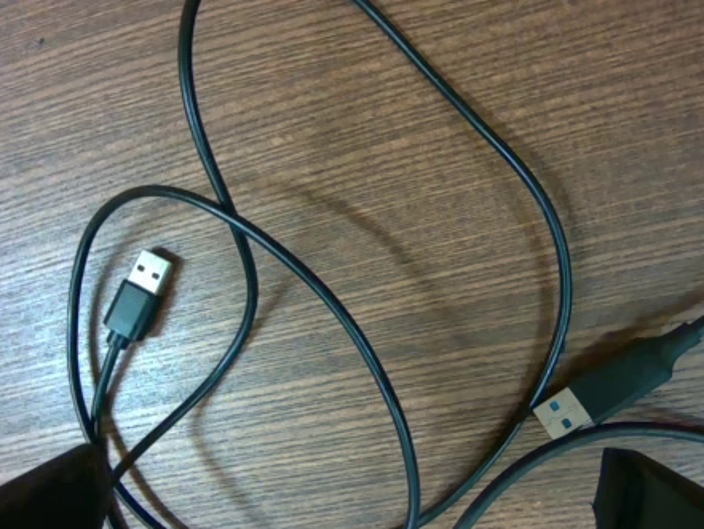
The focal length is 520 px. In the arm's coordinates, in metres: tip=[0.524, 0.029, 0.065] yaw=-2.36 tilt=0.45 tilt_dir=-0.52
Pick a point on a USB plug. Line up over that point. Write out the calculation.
USB plug: at (144, 280)
Going straight down, the gripper lands at: (385, 404)
Error right in the picture ≈ -0.086 m
Error up in the picture ≈ 0.036 m
Picture right, in the arm's axes = (cos(yaw), sin(yaw)) = (cos(-2.36), sin(-2.36)) = (-0.710, -0.704)
Picture up, in the arm's axes = (-sin(yaw), cos(yaw)) = (0.704, -0.710)
Move = error right * picture right + error up * picture up = -0.086 * (-0.710, -0.704) + 0.036 * (0.704, -0.710) = (0.086, 0.035) m
Goal = tip + move = (0.524, 0.029) + (0.086, 0.035) = (0.610, 0.064) m
Length of the move = sqrt(0.086^2 + 0.035^2) = 0.093 m
Already lined up (within 0.02 m)? 0.093 >= 0.02, so no
